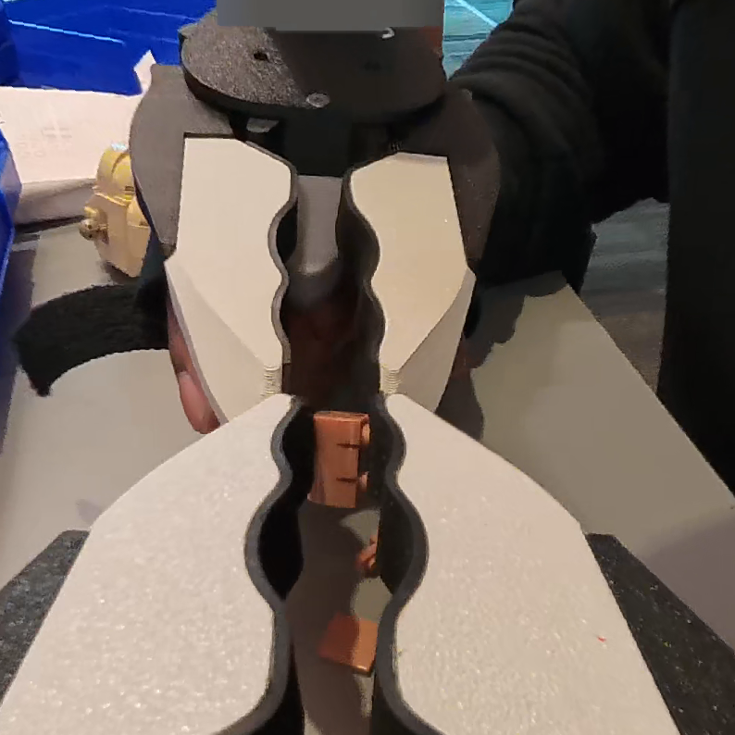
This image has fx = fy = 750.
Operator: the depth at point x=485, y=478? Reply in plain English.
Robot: Point x=485, y=478 has a depth from the camera of 10.4cm.
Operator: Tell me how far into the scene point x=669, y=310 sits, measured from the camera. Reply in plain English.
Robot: Relative to the camera, point x=669, y=310 sits at a depth of 32.7cm.
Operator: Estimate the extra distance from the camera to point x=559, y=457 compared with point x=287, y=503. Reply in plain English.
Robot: In this image, point x=559, y=457 is behind point x=287, y=503 by roughly 18.1cm.
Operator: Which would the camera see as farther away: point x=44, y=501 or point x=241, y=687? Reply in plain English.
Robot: Between point x=241, y=687 and point x=44, y=501, the one that lies farther from the camera is point x=44, y=501.
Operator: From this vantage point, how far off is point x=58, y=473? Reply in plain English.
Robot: Point x=58, y=473 has a depth from the camera of 27.1cm.
